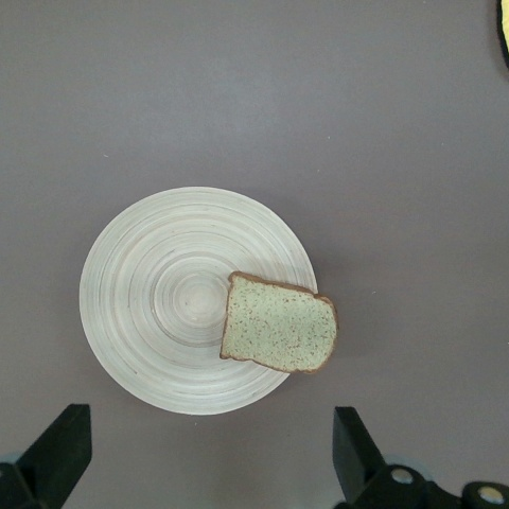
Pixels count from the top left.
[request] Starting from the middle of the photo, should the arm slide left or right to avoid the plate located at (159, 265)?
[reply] Right.
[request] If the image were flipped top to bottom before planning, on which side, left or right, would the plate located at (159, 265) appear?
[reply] Left.
